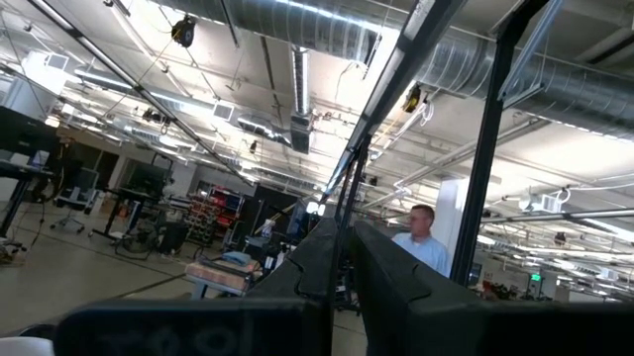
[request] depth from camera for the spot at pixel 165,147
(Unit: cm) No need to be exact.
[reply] roughly 515 cm
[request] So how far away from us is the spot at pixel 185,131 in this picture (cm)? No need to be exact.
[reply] roughly 502 cm
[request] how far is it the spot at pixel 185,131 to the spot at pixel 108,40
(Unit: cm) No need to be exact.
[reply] roughly 159 cm
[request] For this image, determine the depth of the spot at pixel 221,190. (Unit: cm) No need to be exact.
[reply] roughly 495 cm
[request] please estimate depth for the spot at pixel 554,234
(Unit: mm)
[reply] roughly 4901 mm
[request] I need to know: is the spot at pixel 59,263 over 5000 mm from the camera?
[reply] nope
